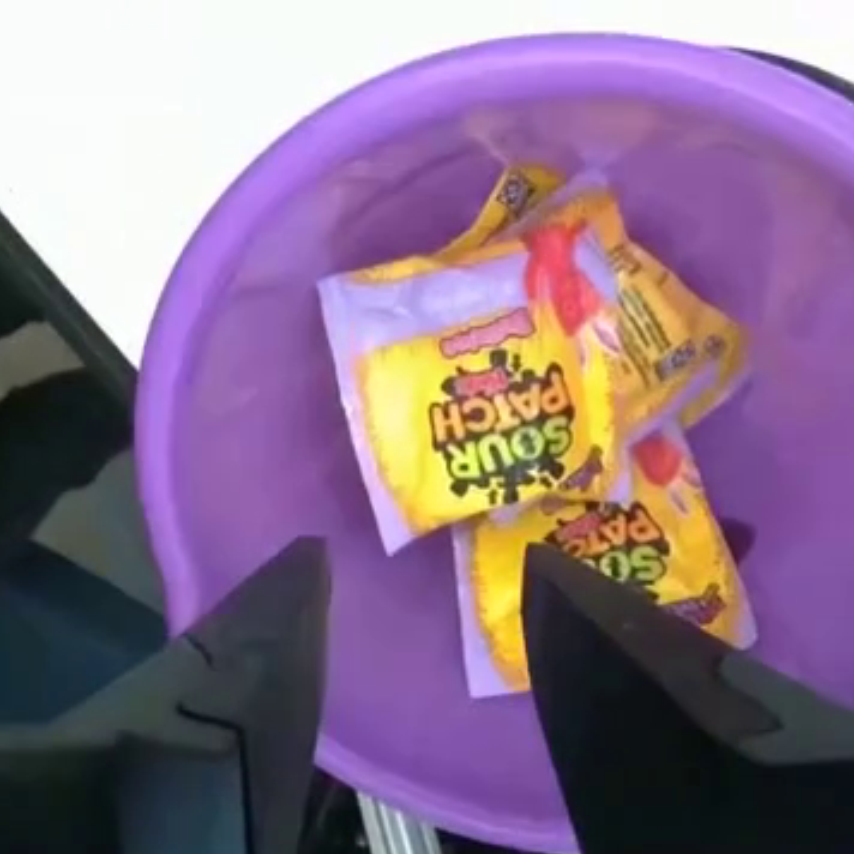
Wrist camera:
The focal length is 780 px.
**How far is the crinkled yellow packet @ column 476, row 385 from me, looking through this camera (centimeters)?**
19.5 cm

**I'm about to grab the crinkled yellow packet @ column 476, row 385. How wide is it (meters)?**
0.066 m

